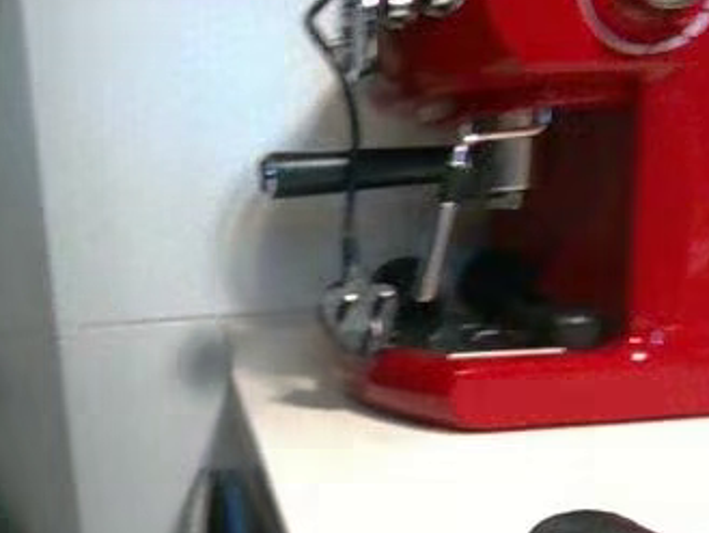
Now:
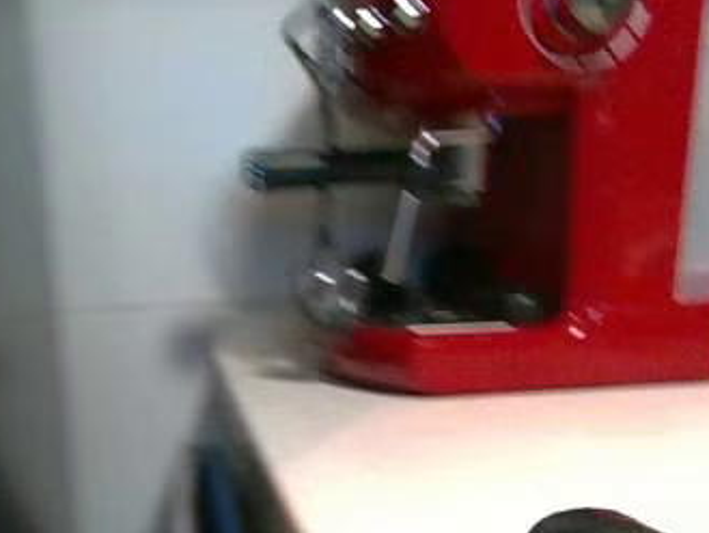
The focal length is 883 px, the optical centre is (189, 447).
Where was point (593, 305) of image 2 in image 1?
[659, 324]
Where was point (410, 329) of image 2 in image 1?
[446, 354]
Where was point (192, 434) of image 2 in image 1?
[208, 460]
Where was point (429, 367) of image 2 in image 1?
[468, 397]
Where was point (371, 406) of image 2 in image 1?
[402, 438]
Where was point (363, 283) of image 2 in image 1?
[393, 300]
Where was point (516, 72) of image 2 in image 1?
[572, 59]
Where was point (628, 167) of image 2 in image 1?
[702, 166]
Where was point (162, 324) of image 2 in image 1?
[175, 340]
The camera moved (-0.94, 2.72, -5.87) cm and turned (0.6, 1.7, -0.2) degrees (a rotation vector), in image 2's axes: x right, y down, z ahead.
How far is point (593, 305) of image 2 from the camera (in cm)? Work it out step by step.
Same point in image 1: (659, 324)
Lens distortion: small
Corrected for the turn = (659, 324) rotated by (-0.6, -1.7, 0.2) degrees = (626, 337)
Parallax in x = 626 − 593 = 33 px
Pixels from centre = 626 − 189 = 437 px
Depth = (focal length × move right − pixels from centre × move ahead) ÷ parallax = (883 × (-0.94) − 437 × (-5.87)) ÷ 33 = (-830.02 − (-2565.19)) ÷ 33 = 1735.17 ÷ 33 = 52.6 cm
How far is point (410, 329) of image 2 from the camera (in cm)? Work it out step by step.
Same point in image 1: (446, 354)
Lens distortion: small
Corrected for the turn = (446, 354) rotated by (-0.6, -1.7, 0.2) degrees = (418, 365)
Parallax in y = 365 − 329 = 36 px
Pixels from centre = 365 − 447 = -82 px
Depth = (focal length × move down − pixels from centre × move ahead) ÷ parallax = (883 × 2.72 − (-82) × (-5.87)) ÷ 36 = (2401.76 − 481.34) ÷ 36 = 1920.42 ÷ 36 = 53.3 cm
